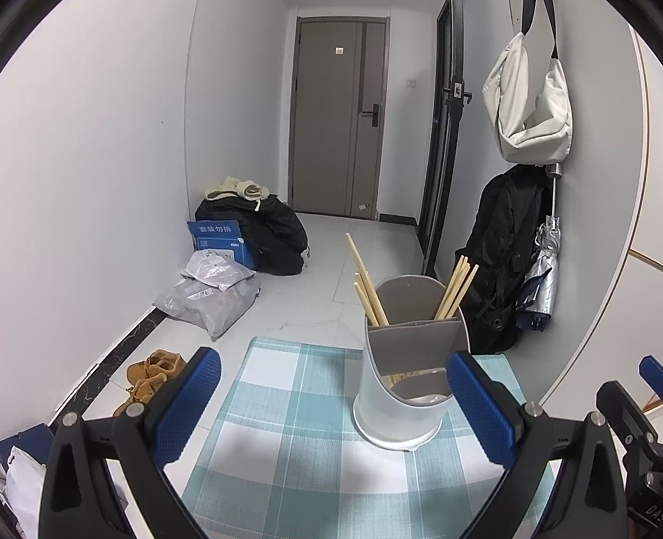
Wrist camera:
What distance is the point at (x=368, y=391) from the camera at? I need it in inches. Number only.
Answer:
10.0
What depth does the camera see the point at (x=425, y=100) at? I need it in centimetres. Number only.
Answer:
195.3
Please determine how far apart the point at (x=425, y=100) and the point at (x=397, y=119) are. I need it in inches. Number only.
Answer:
12.5
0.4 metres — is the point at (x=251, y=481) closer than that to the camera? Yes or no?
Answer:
Yes
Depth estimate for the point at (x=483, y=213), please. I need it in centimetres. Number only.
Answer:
59.2
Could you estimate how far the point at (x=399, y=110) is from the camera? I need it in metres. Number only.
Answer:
2.047
